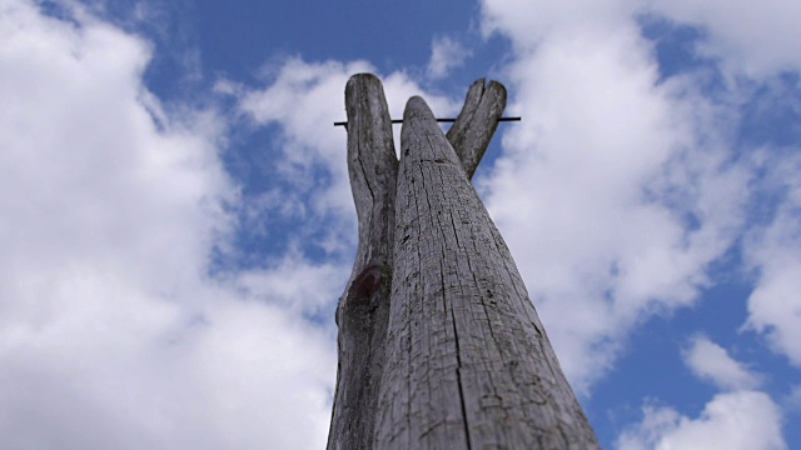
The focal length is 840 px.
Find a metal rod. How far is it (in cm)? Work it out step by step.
Location: (442, 120)
Opposite edges: (334, 124), (520, 119)
Apparent span = √((520 - 334)² + (124 - 119)²) = 186 px
Actual span ≈ 60.2 cm
Depth = focal length · actual span / apparent span = 840 · 60.2 / 186 = 271.9 cm
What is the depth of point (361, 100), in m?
2.541
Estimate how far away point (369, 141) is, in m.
2.357
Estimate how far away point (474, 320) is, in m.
1.205
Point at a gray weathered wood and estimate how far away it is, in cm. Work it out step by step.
Location: (477, 123)
Opposite edges: (467, 178), (491, 81)
Apparent span = √((491 - 467)² + (178 - 81)²) = 100 px
Actual span ≈ 30.9 cm
Depth = focal length · actual span / apparent span = 840 · 30.9 / 100 = 259.6 cm
